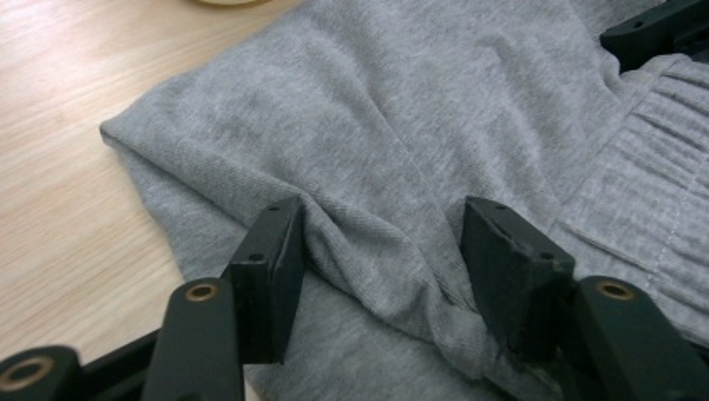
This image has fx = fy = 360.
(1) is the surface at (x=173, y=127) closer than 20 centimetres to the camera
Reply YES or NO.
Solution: YES
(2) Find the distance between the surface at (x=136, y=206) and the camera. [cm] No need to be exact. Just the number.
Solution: 11
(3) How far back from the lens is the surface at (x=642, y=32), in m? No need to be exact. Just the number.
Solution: 0.12
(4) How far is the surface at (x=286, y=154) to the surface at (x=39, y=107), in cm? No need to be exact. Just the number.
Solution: 11
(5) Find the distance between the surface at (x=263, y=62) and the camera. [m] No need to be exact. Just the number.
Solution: 0.14
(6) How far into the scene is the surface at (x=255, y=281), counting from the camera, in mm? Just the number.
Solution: 67
